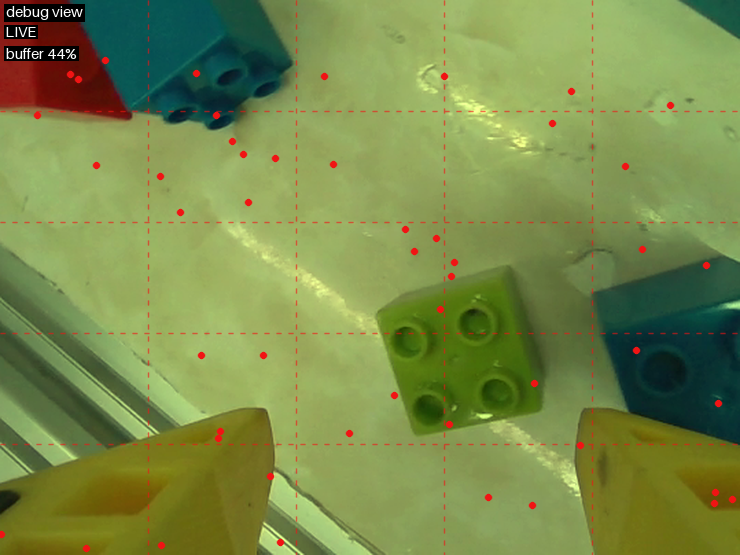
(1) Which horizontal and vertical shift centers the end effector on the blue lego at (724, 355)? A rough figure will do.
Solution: 2 inches right and 0 inches up
